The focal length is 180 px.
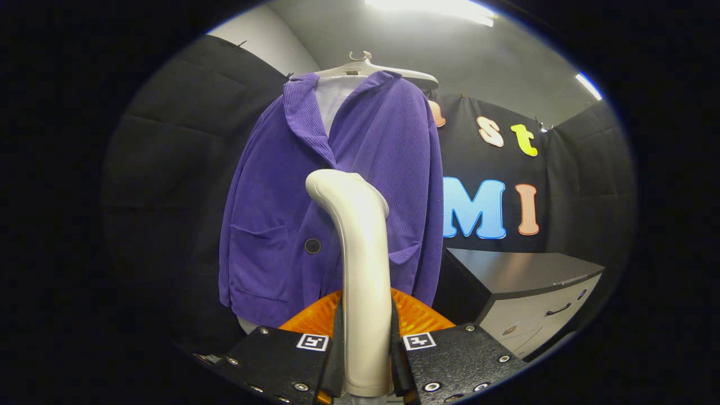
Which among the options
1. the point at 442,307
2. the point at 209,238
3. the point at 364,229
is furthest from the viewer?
the point at 209,238

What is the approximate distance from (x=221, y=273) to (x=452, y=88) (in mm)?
1592

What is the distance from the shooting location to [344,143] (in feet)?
0.840

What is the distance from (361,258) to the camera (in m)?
0.120

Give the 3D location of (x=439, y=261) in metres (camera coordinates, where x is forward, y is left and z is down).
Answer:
(0.254, -0.112, 0.090)

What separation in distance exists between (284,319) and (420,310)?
0.248 m

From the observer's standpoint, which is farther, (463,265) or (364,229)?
(463,265)

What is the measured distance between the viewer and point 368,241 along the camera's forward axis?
0.416 feet

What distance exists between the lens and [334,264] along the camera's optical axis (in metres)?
0.219

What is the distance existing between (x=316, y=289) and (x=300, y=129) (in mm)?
267

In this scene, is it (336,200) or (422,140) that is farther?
(422,140)

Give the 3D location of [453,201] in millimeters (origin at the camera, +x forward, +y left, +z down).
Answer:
(746, -386, -41)

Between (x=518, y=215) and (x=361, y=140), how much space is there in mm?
857

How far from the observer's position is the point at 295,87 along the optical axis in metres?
0.259

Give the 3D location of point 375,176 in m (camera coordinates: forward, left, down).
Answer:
(0.249, -0.013, -0.053)

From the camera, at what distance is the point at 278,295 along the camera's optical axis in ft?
0.780

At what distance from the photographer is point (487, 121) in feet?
2.564

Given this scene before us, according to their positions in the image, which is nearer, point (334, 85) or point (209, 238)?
point (334, 85)

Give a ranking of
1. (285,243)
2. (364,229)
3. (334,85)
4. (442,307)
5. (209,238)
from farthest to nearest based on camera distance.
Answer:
(209,238), (442,307), (334,85), (285,243), (364,229)

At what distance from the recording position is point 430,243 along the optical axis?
25.5 centimetres

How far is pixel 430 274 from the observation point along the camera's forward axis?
0.808 ft

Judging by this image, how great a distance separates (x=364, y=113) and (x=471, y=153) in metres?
0.741

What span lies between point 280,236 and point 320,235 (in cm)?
7.4
